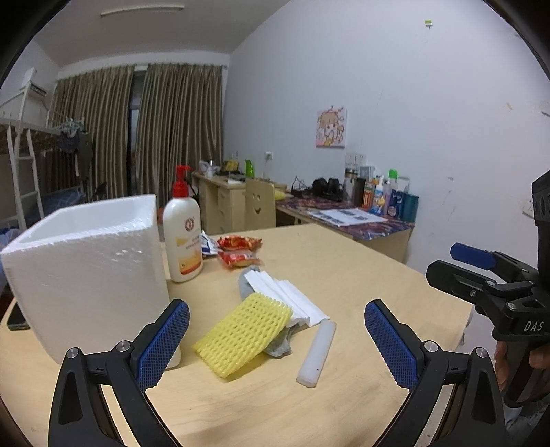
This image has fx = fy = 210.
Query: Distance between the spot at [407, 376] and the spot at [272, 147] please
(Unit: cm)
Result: 220.2 cm.
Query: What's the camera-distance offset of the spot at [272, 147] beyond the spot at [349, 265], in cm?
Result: 156.7 cm.
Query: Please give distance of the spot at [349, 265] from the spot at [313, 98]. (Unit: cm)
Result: 153.6 cm.
